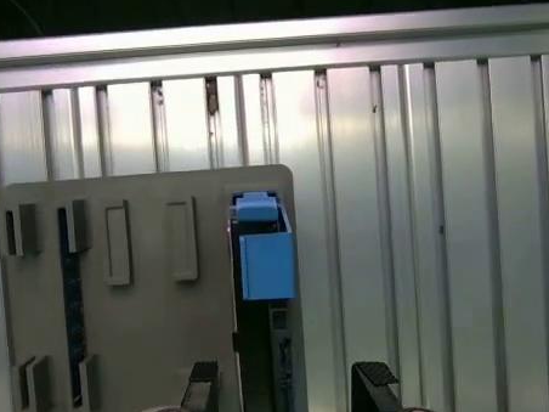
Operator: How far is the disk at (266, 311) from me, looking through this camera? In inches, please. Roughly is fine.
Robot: 8 inches.
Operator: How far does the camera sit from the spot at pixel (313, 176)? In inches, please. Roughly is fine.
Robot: 14 inches.
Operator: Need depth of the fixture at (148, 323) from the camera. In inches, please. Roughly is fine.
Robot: 13 inches.
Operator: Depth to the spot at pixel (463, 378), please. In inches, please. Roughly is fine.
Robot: 14 inches.
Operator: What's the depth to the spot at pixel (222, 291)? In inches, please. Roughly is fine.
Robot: 14 inches.
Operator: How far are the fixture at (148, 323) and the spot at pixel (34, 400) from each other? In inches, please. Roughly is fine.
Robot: 4 inches.
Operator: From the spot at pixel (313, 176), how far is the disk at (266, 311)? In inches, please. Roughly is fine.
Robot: 7 inches.
